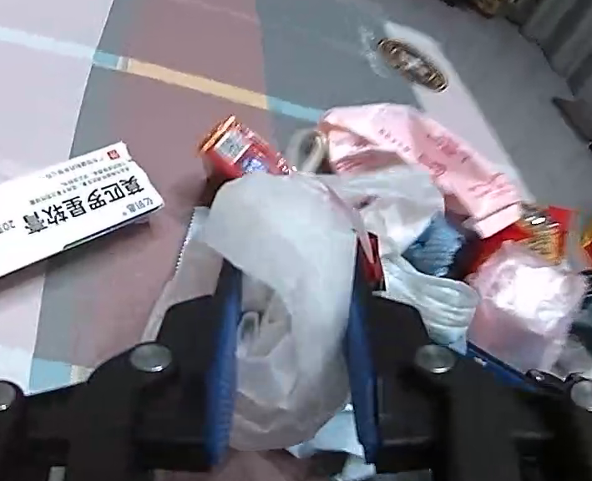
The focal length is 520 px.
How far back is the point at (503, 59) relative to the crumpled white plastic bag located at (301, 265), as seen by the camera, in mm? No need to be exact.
1871 millimetres.
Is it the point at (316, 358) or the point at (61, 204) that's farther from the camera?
The point at (61, 204).
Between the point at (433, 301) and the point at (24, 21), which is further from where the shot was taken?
The point at (24, 21).
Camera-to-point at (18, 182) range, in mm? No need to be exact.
196 millimetres.
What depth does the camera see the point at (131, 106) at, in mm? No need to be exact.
284 millimetres.
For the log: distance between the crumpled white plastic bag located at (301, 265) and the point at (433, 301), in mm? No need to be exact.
81 millimetres.
